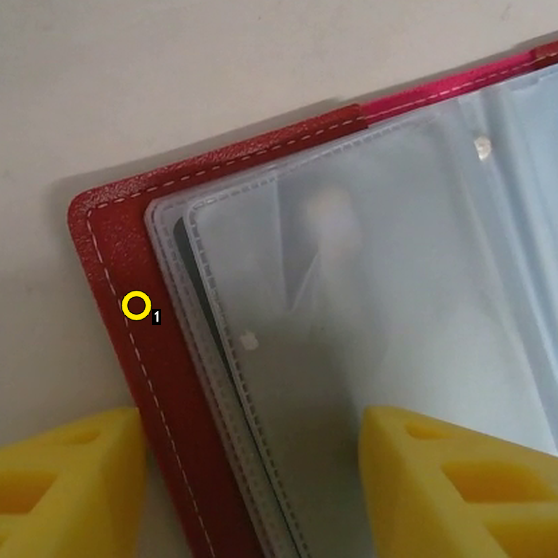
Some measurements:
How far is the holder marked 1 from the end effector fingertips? 1.2in
